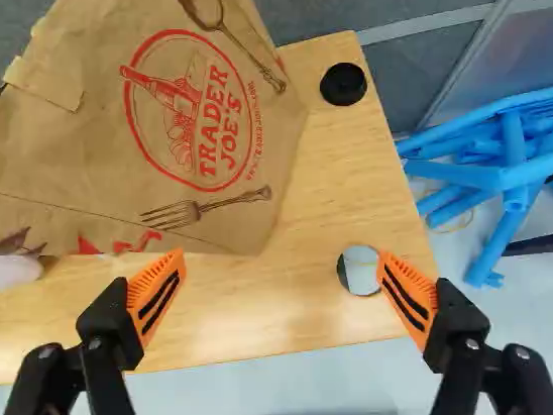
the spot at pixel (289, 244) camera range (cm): 40
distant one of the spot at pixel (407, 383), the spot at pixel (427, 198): spot at pixel (427, 198)
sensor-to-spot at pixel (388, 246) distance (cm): 38
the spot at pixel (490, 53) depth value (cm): 69
